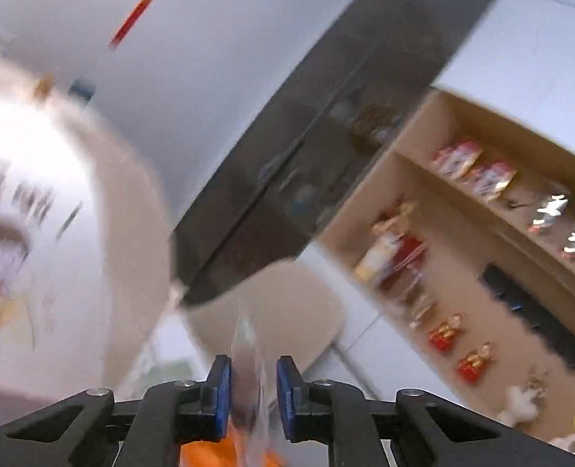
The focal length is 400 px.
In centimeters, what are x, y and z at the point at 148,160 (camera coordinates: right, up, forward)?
(-69.6, 38.1, 192.3)

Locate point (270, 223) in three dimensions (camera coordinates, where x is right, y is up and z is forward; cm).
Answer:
(-7.1, 4.3, 170.4)

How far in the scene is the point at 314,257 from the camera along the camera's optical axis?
1.452 meters

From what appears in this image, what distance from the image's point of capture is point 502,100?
3.934ft

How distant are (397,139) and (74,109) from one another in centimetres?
117.9

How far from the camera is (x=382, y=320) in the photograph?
3.924 feet

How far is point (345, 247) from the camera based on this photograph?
153.6 cm

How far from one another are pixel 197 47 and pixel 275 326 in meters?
1.345

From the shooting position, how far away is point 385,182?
4.955ft

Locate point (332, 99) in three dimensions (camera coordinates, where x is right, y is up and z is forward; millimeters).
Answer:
(213, 618, 1761)

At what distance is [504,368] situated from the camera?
1134mm

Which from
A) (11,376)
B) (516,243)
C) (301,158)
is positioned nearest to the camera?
(11,376)

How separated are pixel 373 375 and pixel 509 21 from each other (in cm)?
145.9

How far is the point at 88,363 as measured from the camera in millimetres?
357

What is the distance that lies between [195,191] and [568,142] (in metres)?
1.799

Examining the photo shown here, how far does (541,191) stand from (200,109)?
159.0 centimetres

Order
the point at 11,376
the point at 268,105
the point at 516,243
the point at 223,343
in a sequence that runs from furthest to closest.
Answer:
the point at 268,105 → the point at 223,343 → the point at 516,243 → the point at 11,376

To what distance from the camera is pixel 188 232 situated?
203.8 cm

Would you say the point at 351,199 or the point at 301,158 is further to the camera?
the point at 301,158

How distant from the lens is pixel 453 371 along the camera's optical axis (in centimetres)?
120.5

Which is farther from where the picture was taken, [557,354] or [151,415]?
[557,354]

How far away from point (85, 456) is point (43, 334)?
1.087ft

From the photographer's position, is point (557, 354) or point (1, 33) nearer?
point (557, 354)
